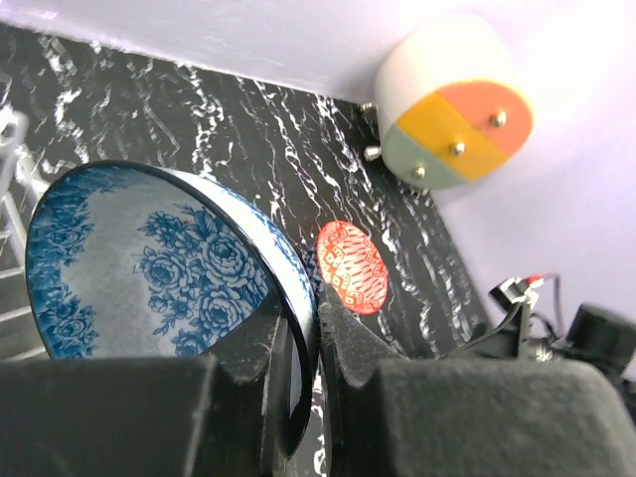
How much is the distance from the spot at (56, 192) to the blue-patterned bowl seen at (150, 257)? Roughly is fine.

roughly 4 centimeters

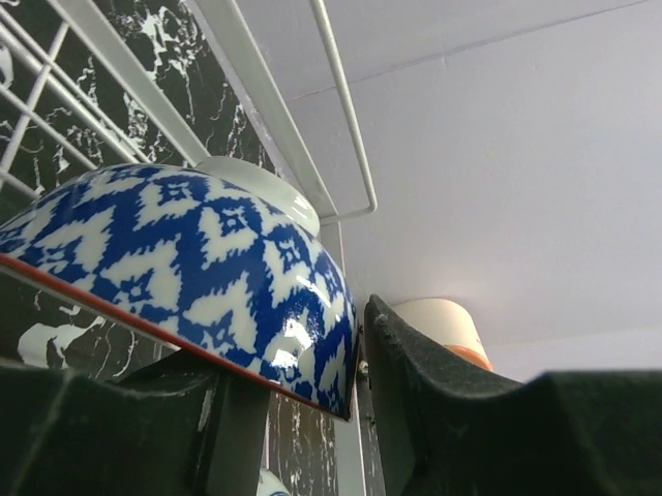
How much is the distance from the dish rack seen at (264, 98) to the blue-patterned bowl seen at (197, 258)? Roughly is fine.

roughly 14 centimeters

